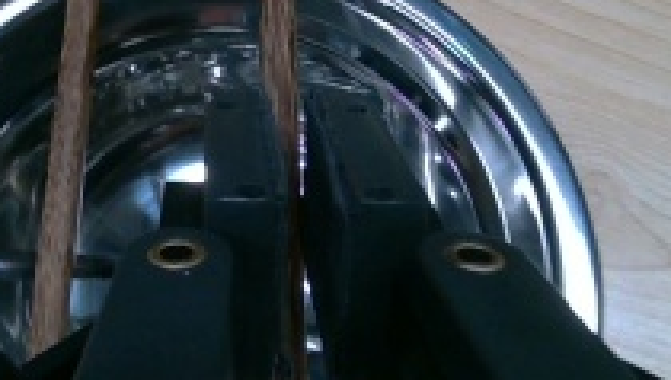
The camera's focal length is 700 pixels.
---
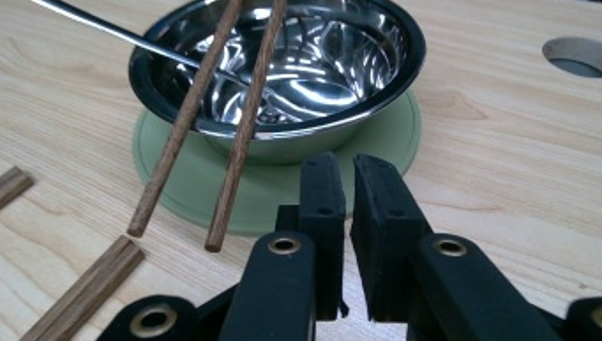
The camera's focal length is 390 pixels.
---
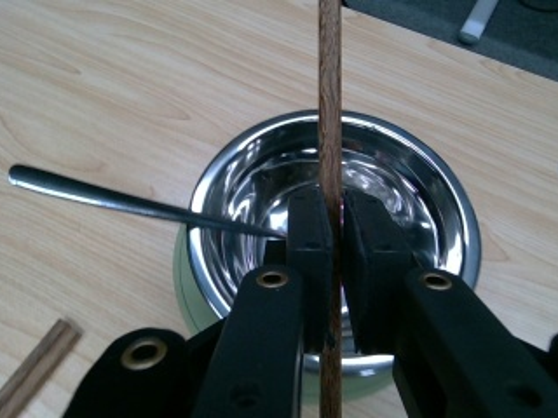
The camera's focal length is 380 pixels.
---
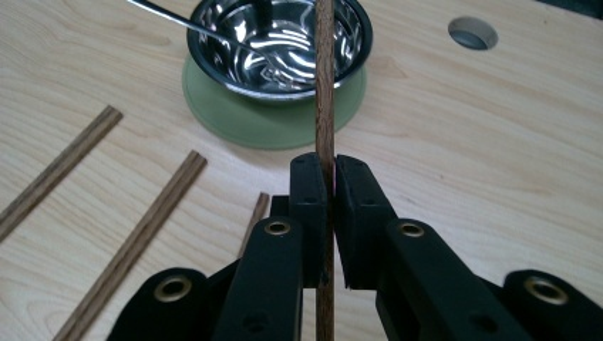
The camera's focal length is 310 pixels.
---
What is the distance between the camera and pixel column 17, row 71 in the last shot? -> 26.9 centimeters
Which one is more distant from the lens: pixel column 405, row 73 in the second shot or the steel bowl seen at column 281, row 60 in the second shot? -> The steel bowl seen at column 281, row 60 in the second shot
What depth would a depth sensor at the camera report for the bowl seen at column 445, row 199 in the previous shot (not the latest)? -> 18.7 centimeters
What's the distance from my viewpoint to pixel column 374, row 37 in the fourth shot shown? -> 30.2 centimeters
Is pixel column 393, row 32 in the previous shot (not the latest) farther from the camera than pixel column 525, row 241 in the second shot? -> Yes
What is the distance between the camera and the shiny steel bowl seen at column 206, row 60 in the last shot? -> 21.3 centimeters
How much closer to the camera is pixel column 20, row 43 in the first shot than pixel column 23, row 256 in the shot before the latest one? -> 8.7 centimeters
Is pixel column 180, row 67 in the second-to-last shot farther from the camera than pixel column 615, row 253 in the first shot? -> Yes
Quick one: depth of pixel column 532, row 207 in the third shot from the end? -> 17.1 centimeters
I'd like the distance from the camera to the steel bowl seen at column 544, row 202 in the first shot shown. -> 13.4 centimeters
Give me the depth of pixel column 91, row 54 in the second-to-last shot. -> 30.7 centimeters
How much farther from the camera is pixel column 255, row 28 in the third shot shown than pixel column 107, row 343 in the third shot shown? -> 12.0 centimeters
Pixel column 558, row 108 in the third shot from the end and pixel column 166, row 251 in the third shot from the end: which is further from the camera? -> Pixel column 558, row 108 in the third shot from the end
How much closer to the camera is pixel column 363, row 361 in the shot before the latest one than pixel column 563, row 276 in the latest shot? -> 6.8 centimeters
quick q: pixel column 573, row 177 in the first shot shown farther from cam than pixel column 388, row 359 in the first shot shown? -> Yes
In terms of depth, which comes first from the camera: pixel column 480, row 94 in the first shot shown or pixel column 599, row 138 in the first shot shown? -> Pixel column 480, row 94 in the first shot shown
